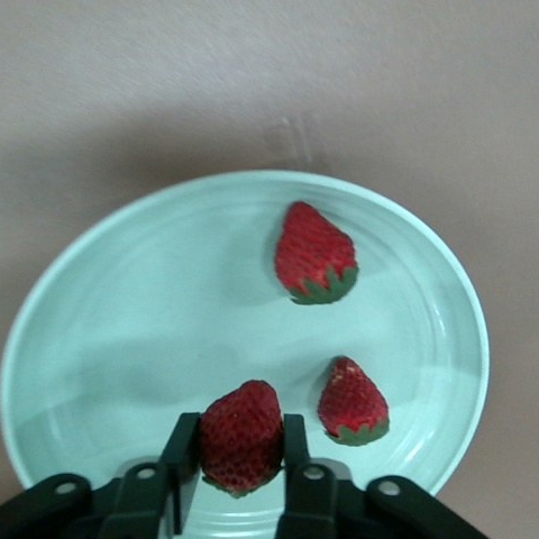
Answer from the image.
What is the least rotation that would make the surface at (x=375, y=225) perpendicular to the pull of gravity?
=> 43 deg.
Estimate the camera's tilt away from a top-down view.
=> 19 deg.
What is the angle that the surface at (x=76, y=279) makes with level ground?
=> 36 deg.
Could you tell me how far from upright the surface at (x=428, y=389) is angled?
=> 66 deg.
